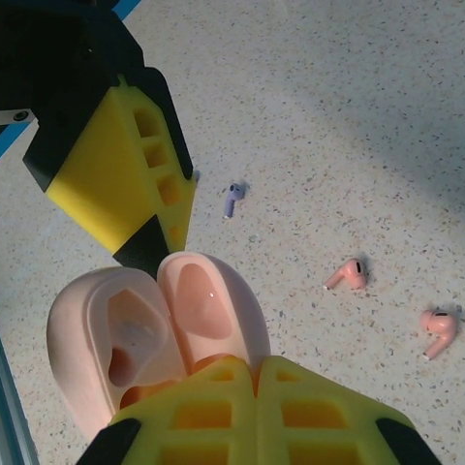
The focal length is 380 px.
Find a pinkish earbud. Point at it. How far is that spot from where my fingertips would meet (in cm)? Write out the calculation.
Where the fingertips would meet: at (256, 377), depth ≈ 9.3 cm
Pinkish earbud: at (438, 322), depth ≈ 23.5 cm
Ahead = object depth - fingertip depth = 23.5 - 9.3 = 14.2 cm
Right of the fingertips ≈ 11.5 cm
Down from the fingertips ≈ 1.9 cm
Distance = √(ahead² + right² + down²) = √(14.2² + 11.5² + 1.9²) = 18.4 cm
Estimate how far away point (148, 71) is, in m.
0.134
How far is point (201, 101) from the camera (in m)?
0.432
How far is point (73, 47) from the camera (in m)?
0.119
